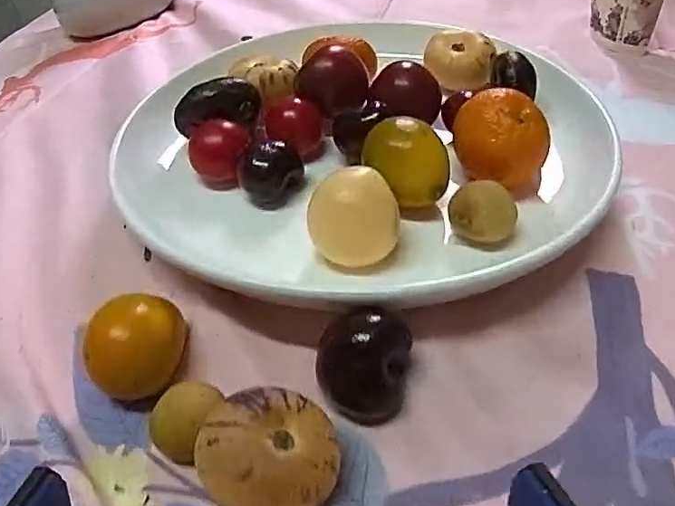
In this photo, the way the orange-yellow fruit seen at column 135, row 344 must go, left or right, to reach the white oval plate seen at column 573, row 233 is right.
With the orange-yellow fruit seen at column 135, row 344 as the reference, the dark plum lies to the right in the picture.
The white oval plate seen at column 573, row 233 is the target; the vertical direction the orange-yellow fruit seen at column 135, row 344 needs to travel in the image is up.
